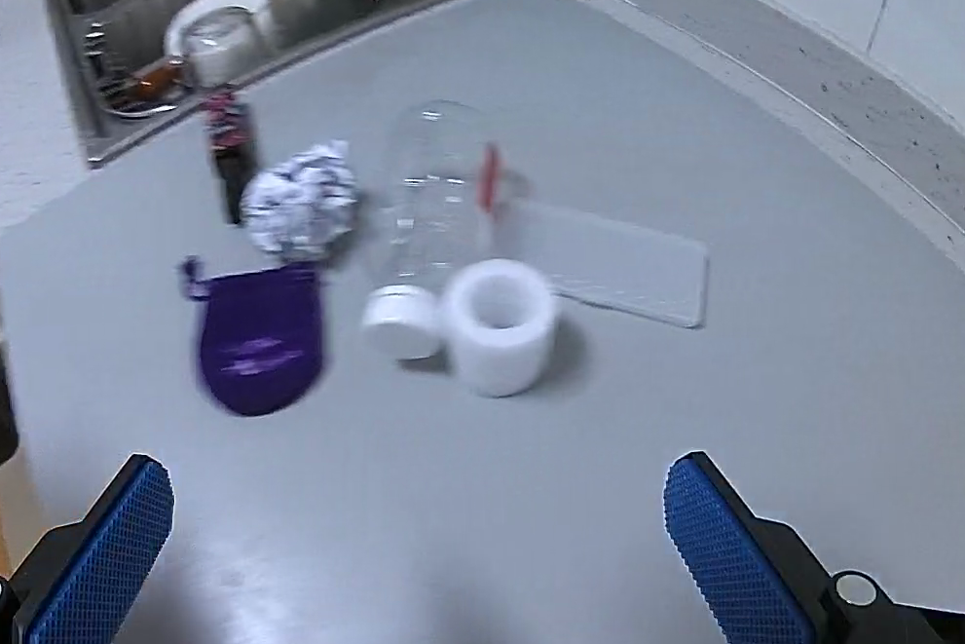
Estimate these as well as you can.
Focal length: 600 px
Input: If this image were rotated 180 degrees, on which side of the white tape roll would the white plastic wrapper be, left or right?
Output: Right.
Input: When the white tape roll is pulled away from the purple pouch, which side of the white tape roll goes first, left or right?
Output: Right.
